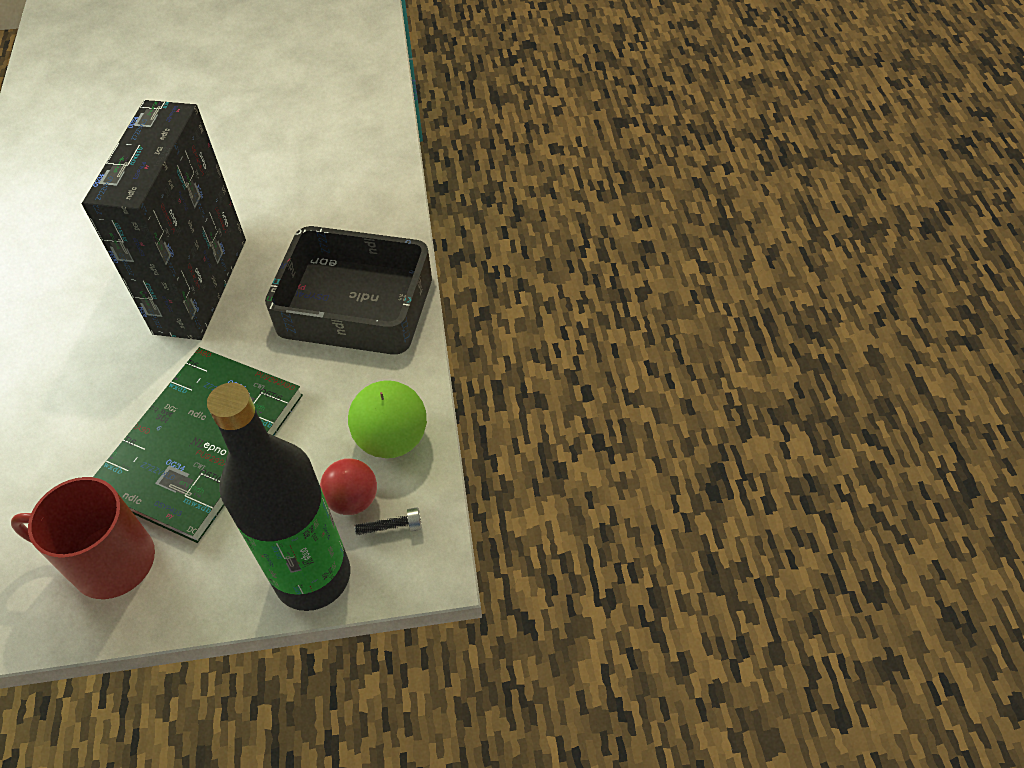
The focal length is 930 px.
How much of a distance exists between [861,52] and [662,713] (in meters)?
2.17

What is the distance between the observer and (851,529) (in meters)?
1.95

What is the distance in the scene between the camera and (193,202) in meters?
1.02

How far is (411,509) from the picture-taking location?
92.4cm

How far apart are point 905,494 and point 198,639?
5.264 ft

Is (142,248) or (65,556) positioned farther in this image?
(142,248)

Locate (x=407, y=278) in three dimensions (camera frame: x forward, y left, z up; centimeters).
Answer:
(112.6, 12.7, 12.8)

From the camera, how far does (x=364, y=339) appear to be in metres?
1.05

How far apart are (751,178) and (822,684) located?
55.33 inches

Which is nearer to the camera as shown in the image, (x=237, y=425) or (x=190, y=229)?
(x=237, y=425)

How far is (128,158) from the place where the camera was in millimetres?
954

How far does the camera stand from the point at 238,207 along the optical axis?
120.9cm

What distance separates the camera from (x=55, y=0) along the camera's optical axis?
1497 millimetres

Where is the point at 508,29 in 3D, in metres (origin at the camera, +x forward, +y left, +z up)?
(3.013, 0.011, 1.151)

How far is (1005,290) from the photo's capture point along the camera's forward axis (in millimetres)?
2325

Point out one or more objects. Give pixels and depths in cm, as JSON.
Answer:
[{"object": "book", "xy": [189, 444], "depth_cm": 97.9}, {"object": "bottle", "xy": [278, 505], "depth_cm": 73.2}]

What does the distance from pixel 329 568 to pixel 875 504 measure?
148.4cm

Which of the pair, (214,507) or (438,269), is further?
(438,269)
